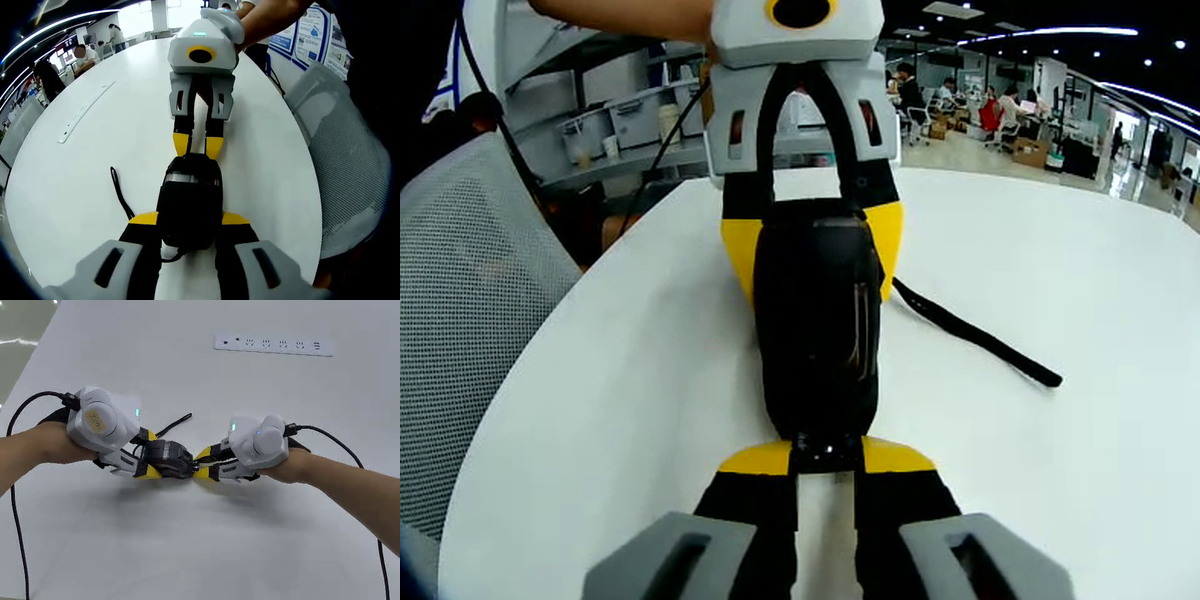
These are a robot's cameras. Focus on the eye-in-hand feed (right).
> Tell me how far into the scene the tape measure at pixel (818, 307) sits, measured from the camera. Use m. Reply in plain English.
Measured from the camera, the tape measure at pixel (818, 307) is 0.108 m away.
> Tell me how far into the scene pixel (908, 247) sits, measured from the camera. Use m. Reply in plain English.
Measured from the camera, pixel (908, 247) is 0.270 m away.
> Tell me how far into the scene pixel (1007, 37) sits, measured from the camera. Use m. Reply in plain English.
Measured from the camera, pixel (1007, 37) is 3.262 m away.
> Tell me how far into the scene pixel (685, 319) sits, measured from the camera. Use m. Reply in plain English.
Measured from the camera, pixel (685, 319) is 0.213 m away.
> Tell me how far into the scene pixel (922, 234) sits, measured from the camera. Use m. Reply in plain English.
Measured from the camera, pixel (922, 234) is 0.290 m away.
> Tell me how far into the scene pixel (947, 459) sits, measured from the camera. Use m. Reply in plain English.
Measured from the camera, pixel (947, 459) is 0.122 m away.
